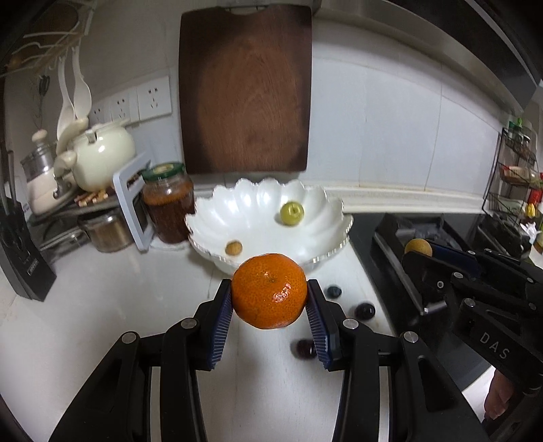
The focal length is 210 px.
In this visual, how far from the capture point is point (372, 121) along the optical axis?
0.402m

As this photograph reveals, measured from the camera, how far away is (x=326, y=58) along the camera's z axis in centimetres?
31.8

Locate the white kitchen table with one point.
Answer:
(85, 288)

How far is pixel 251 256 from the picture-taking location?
34.9 centimetres

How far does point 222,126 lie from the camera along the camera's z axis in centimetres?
37.8

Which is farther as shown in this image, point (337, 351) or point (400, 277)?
point (400, 277)

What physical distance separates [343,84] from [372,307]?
1.433ft

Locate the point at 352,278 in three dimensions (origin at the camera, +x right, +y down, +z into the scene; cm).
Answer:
(13.4, 7.7, 31.4)

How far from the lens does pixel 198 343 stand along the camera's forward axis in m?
0.071

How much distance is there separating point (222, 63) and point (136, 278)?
432 mm

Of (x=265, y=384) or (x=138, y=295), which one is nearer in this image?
(x=265, y=384)

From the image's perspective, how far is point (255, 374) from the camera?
19.6cm

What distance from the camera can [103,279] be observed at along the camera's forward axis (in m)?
0.296

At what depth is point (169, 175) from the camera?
31.8 cm

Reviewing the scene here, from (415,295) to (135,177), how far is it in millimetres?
531

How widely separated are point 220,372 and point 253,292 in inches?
6.63

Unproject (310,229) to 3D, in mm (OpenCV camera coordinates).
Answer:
(81, -2, 408)

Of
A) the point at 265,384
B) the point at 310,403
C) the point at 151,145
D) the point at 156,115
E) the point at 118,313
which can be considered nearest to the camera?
the point at 310,403

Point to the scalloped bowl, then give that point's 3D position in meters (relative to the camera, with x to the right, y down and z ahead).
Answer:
(325, 204), at (0.114, -0.054, 0.411)
